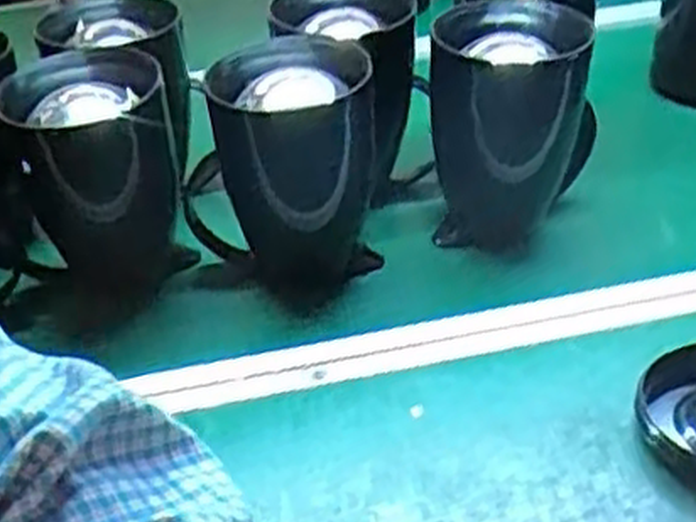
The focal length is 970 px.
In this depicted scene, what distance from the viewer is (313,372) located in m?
0.750

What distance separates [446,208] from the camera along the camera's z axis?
91.9 cm

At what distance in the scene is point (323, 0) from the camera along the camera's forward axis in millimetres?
956

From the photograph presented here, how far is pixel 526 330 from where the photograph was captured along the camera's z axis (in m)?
0.779

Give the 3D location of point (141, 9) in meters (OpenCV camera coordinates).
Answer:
(-0.204, -0.248, 0.951)

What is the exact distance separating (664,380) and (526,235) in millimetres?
233

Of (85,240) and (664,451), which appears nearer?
(664,451)

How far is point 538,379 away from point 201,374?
0.840 ft

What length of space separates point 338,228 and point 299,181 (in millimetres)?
62

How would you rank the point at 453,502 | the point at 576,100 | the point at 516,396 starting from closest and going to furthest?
the point at 453,502 → the point at 516,396 → the point at 576,100

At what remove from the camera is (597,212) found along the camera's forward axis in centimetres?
91.3

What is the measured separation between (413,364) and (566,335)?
0.132m

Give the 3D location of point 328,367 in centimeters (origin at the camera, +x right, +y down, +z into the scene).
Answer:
(-1.5, 8.2, 75.1)

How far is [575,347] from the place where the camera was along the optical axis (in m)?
0.773

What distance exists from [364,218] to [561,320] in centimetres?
18.8

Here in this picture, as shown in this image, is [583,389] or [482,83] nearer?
[583,389]

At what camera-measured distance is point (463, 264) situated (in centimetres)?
89.5

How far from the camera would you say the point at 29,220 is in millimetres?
801

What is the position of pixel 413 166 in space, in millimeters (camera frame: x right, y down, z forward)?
(66, -97, 999)

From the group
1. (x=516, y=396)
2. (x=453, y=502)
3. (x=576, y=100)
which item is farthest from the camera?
(x=576, y=100)

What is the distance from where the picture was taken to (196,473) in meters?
0.289

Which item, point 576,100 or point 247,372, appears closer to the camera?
point 247,372

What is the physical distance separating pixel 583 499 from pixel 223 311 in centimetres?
35.1
